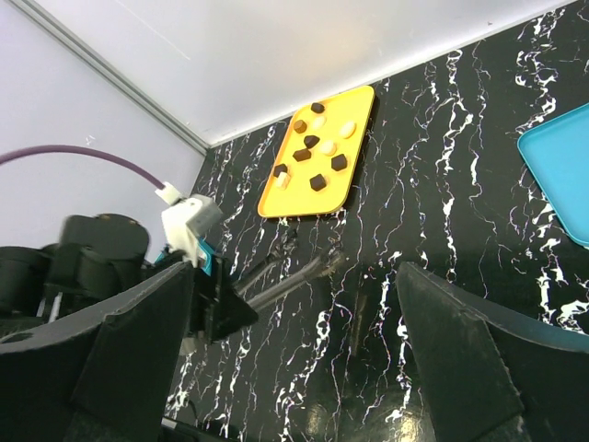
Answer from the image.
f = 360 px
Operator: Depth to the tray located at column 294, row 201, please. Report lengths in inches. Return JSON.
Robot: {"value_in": 28.5}
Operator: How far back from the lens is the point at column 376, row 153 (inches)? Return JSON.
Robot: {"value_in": 25.8}
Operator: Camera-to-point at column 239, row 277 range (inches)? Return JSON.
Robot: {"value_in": 28.2}
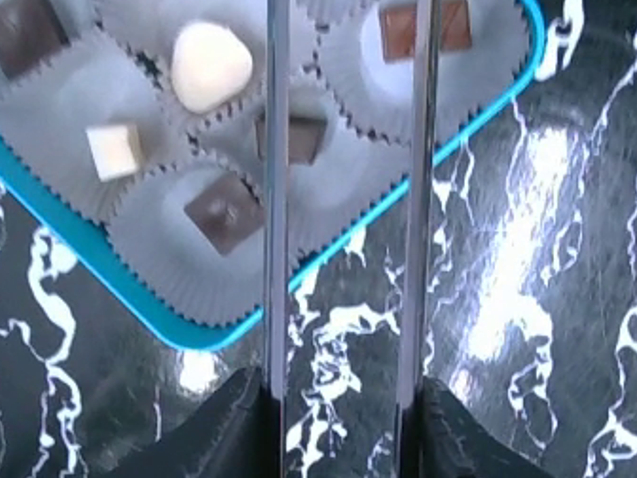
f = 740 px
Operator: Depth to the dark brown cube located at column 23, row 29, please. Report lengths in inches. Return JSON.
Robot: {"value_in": 11.6}
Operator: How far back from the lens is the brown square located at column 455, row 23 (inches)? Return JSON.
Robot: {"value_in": 11.3}
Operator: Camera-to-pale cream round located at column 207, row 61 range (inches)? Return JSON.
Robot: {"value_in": 11.5}
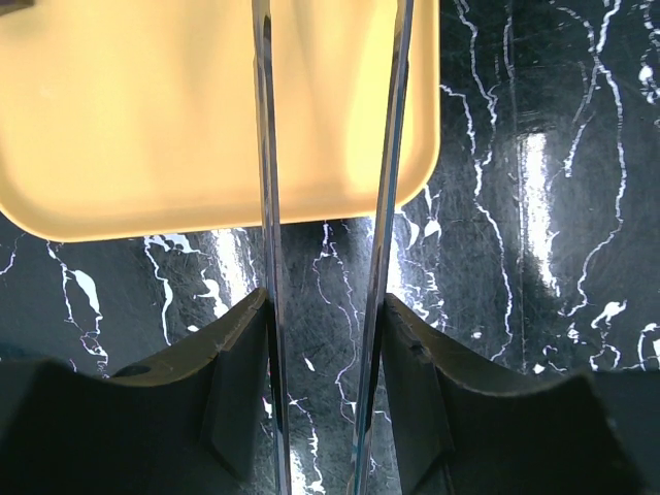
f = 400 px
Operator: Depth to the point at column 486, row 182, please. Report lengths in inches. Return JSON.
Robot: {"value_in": 8.5}
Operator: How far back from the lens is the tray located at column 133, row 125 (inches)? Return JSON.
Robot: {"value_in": 7.8}
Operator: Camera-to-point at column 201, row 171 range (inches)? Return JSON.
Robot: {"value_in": 8.1}
